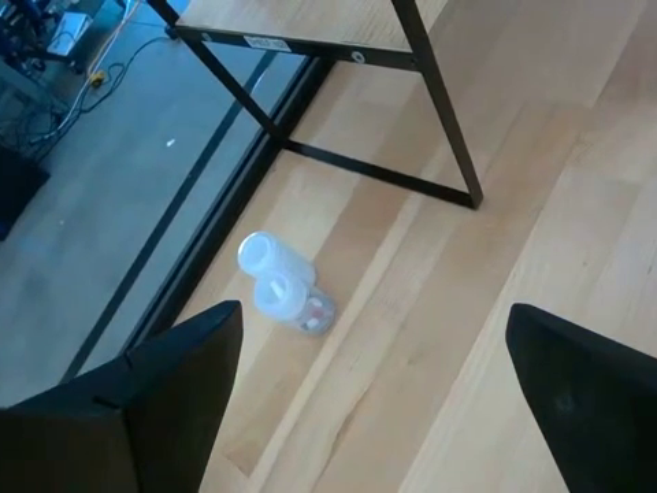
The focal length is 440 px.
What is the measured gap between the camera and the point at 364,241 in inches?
13.67

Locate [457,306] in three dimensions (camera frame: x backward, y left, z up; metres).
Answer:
(-0.294, -0.086, -0.040)

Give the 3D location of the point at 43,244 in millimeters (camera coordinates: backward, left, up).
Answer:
(-2237, 1438, 10)

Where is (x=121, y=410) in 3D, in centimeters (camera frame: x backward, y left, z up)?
(-6.1, 2.8, -2.2)

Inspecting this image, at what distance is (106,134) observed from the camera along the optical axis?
2383mm

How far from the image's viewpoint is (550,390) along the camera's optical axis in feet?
0.282

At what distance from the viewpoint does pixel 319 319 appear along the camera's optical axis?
33.2 centimetres

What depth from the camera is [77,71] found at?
284.7 cm

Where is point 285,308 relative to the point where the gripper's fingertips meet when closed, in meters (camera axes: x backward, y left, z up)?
(-0.185, 0.040, -0.021)

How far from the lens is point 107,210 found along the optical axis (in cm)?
208.3

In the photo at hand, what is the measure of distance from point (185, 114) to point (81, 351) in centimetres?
113.7

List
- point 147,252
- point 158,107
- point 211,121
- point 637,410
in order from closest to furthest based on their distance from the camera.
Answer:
point 637,410 < point 147,252 < point 211,121 < point 158,107

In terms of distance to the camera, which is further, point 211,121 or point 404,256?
point 211,121

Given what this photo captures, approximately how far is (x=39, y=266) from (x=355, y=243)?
2.318m

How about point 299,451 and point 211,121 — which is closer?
point 299,451

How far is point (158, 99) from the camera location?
227.5 centimetres

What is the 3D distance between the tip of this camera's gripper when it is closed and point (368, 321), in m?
0.214

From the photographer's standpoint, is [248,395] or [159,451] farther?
[248,395]

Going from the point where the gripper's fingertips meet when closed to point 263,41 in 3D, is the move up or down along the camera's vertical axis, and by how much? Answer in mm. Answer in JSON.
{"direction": "up", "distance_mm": 140}

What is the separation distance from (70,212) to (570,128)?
95.38 inches

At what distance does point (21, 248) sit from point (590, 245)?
2.704 m

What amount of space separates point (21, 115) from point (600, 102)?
322.3cm

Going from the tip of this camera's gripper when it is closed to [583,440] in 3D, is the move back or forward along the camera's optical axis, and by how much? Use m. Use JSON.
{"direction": "back", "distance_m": 0.033}

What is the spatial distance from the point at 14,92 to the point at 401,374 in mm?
3202

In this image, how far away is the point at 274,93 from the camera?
1.425ft

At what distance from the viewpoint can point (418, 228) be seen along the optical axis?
33.0 cm

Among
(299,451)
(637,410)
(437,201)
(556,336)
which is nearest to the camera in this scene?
(637,410)
